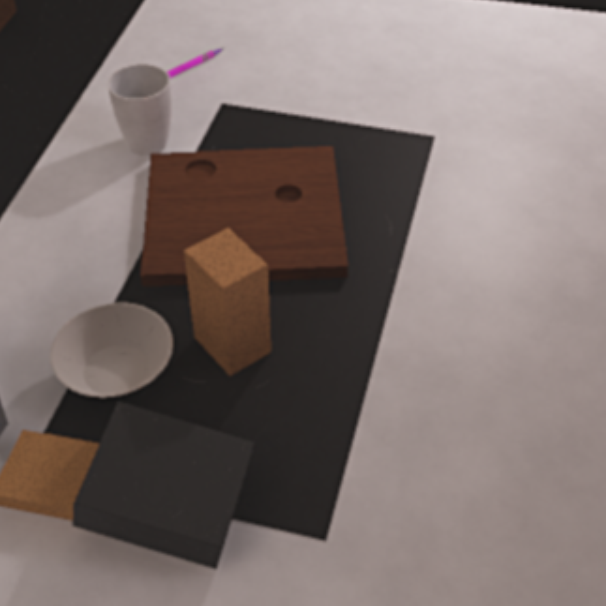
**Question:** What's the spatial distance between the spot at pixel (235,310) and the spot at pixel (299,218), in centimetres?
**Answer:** roughly 17.1cm

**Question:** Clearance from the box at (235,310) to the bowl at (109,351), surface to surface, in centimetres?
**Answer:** roughly 2.1cm

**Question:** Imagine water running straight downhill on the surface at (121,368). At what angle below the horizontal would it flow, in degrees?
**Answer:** roughly 0 degrees

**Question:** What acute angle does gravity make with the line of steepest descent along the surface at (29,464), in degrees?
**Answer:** roughly 90 degrees

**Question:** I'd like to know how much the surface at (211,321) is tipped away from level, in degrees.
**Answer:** roughly 90 degrees

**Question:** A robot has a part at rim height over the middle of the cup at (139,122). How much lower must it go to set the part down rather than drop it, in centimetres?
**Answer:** roughly 6.8cm

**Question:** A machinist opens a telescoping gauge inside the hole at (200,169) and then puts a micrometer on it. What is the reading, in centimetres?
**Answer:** roughly 2.8cm

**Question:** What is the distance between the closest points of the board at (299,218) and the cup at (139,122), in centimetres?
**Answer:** roughly 1.0cm

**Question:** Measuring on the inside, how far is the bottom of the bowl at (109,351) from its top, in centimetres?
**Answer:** roughly 2.6cm

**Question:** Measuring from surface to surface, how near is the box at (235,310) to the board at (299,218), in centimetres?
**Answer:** roughly 3.7cm

